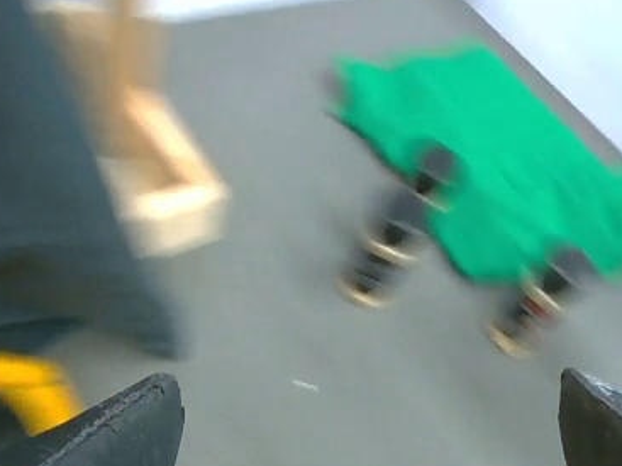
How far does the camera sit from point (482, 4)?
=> Approximately 91.1 cm
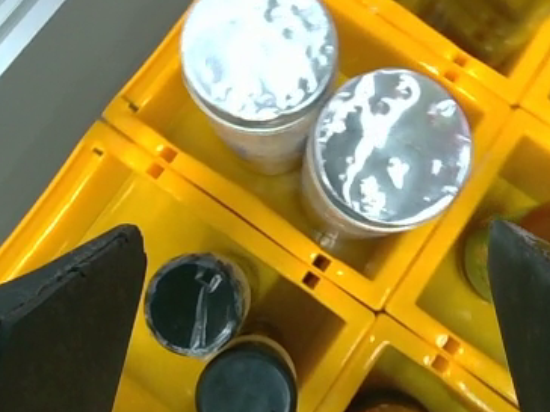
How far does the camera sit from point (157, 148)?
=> Approximately 28.1 cm
